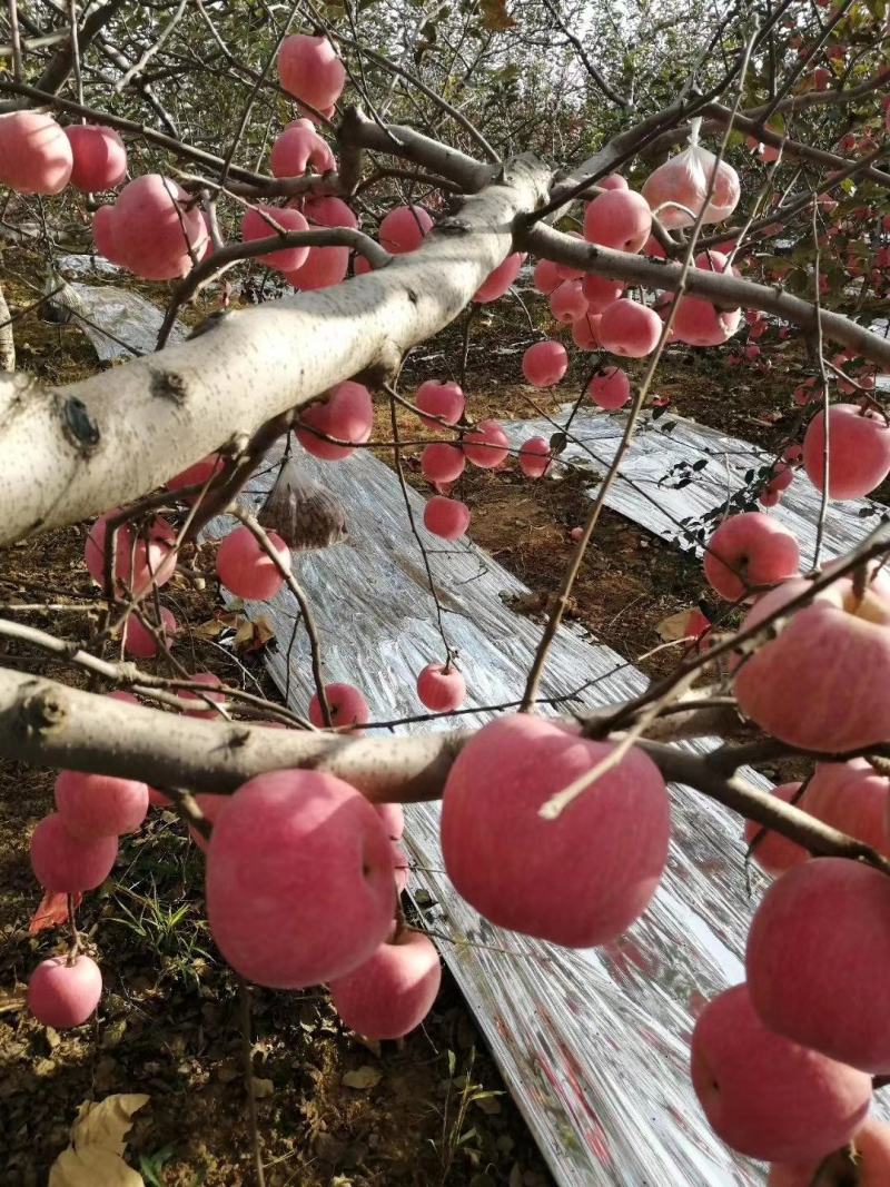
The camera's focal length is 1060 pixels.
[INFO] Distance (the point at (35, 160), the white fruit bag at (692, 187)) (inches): 22
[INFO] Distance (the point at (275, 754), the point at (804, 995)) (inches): 10
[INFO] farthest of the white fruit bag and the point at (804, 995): white fruit bag
